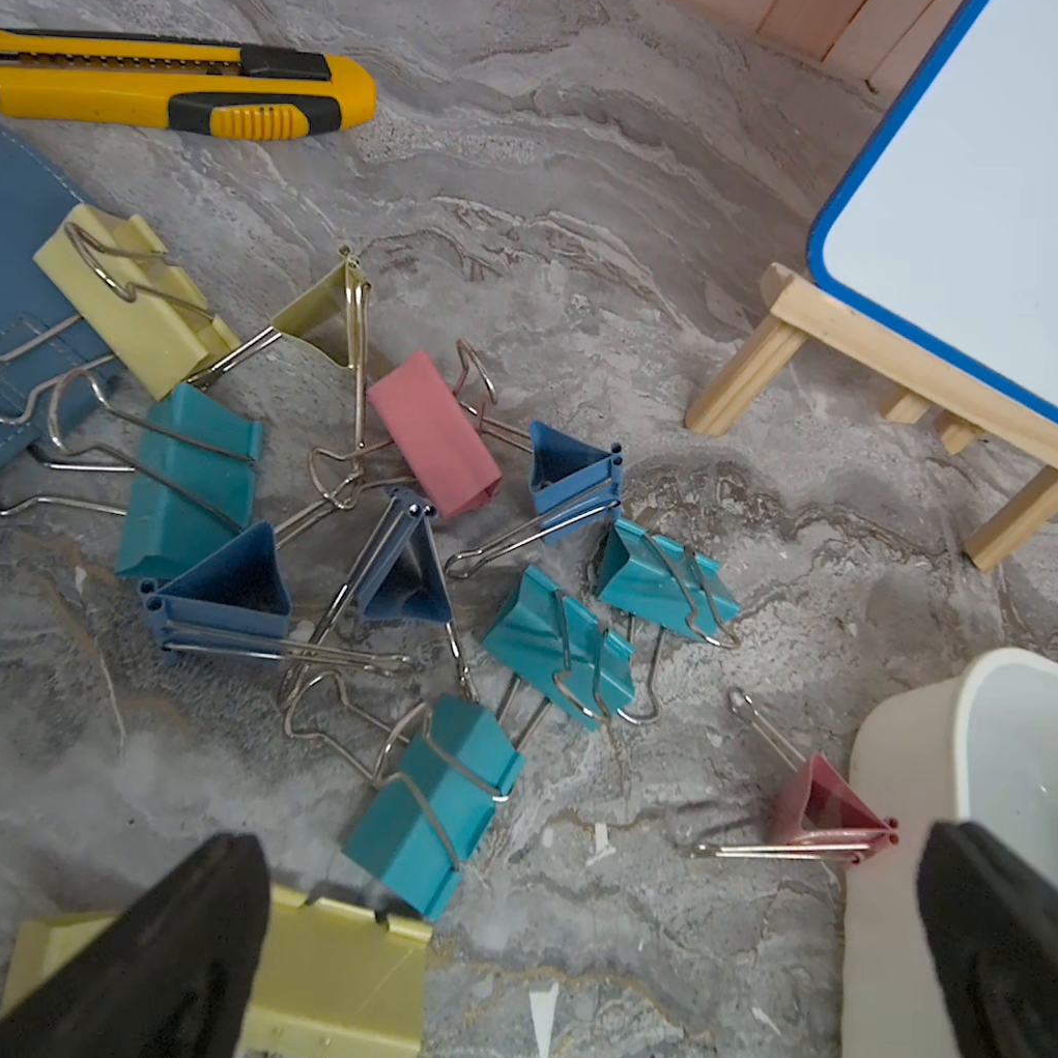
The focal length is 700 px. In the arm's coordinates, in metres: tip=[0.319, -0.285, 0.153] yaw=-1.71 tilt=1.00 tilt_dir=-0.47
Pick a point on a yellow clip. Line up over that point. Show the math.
Yellow clip: at (337, 974)
Spot straight below the gripper: (403, 836)
Offset right in the picture ≈ -0.012 m
Offset up in the picture ≈ -0.030 m
Picture right, in the arm's axes = (cos(yaw), sin(yaw)) = (cos(-1.71), sin(-1.71)) = (-0.139, -0.990)
Picture up, in the arm's axes = (-sin(yaw), cos(yaw)) = (0.990, -0.139)
Move = offset right × picture right + offset up × picture up = -0.012 × (-0.139, -0.990) + (-0.030) × (0.990, -0.139) = (-0.028, 0.016) m
New position = tip + move = (0.319, -0.285) + (-0.028, 0.016) = (0.291, -0.269) m
Distance to move = √((-0.028)² + 0.016²) = 0.032 m
Lined up before moving (within 0.02 m)? 0.032 ≥ 0.02, so no
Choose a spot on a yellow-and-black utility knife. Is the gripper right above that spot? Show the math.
Yellow-and-black utility knife: at (124, 84)
Spot straight below the gripper: (403, 836)
Offset right in the picture ≈ -0.119 m
Offset up in the picture ≈ 0.217 m
Picture right, in the arm's axes = (cos(yaw), sin(yaw)) = (cos(-1.71), sin(-1.71)) = (-0.139, -0.990)
Picture up, in the arm's axes = (-sin(yaw), cos(yaw)) = (0.990, -0.139)
Move = offset right × picture right + offset up × picture up = -0.119 × (-0.139, -0.990) + 0.217 × (0.990, -0.139) = (0.231, 0.088) m
New position = tip + move = (0.319, -0.285) + (0.231, 0.088) = (0.550, -0.197) m
Distance to move = √(0.231² + 0.088²) = 0.247 m
Lined up (within 0.02 m)? 0.247 ≥ 0.02, so no
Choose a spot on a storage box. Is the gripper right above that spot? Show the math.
Storage box: at (1049, 790)
Spot straight below the gripper: (403, 836)
Offset right in the picture ≈ 0.314 m
Offset up in the picture ≈ 0.013 m
Picture right, in the arm's axes = (cos(yaw), sin(yaw)) = (cos(-1.71), sin(-1.71)) = (-0.139, -0.990)
Picture up, in the arm's axes = (-sin(yaw), cos(yaw)) = (0.990, -0.139)
Move = offset right × picture right + offset up × picture up = 0.314 × (-0.139, -0.990) + 0.013 × (0.990, -0.139) = (-0.031, -0.313) m
New position = tip + move = (0.319, -0.285) + (-0.031, -0.313) = (0.288, -0.598) m
Distance to move = √((-0.031)² + (-0.313)²) = 0.315 m
Lined up (within 0.02 m)? 0.315 ≥ 0.02, so no
